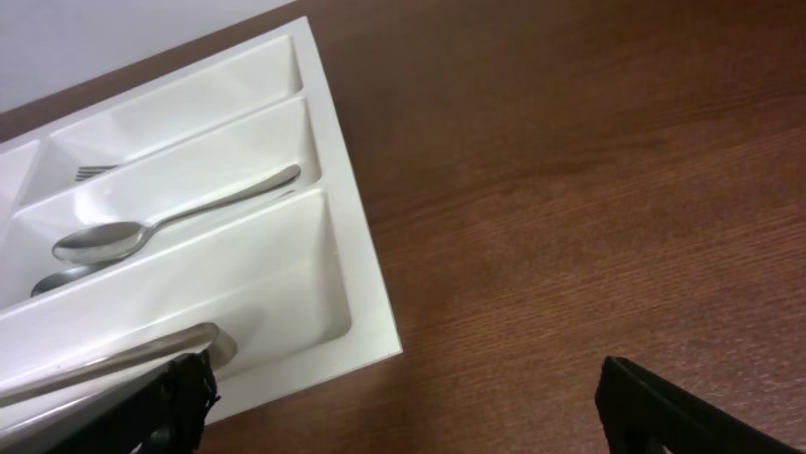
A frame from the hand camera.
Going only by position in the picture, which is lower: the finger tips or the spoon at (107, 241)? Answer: the finger tips
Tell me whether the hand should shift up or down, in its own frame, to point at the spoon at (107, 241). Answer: down
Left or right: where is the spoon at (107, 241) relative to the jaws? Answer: left
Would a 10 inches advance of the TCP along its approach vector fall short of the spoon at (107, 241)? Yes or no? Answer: no
